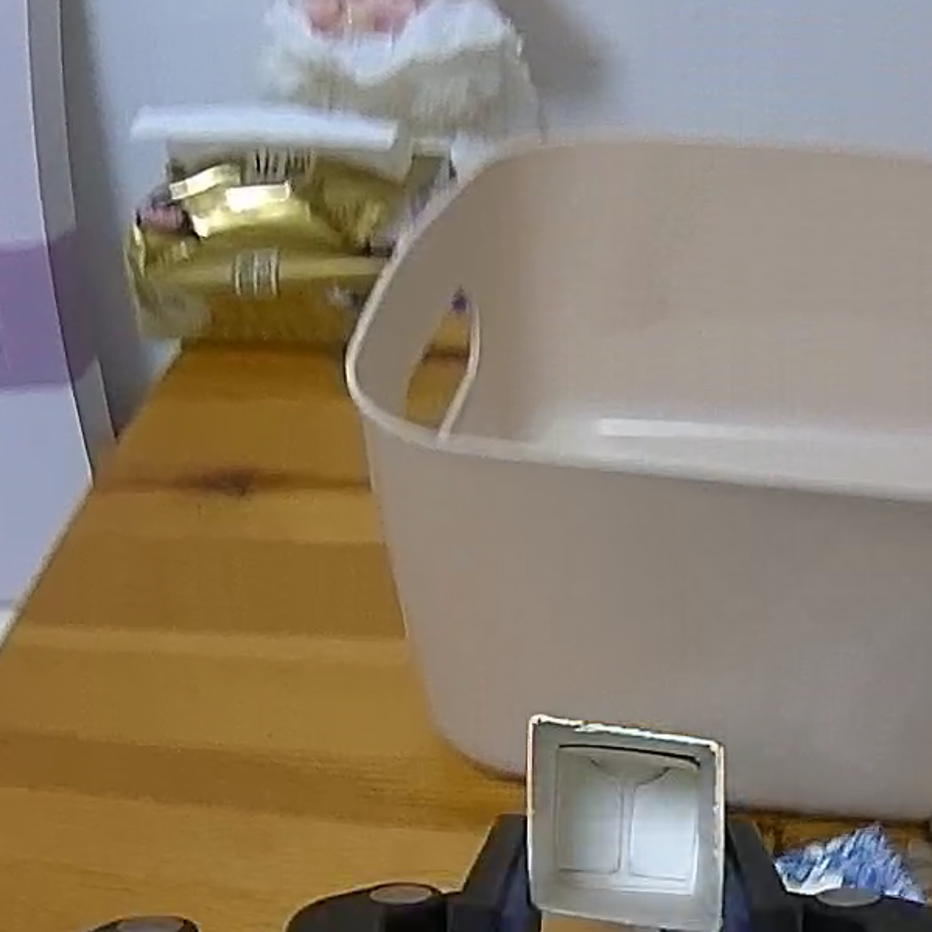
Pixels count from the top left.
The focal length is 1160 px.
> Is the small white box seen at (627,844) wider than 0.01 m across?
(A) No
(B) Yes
B
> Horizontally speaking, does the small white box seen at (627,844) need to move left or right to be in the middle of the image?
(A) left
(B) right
A
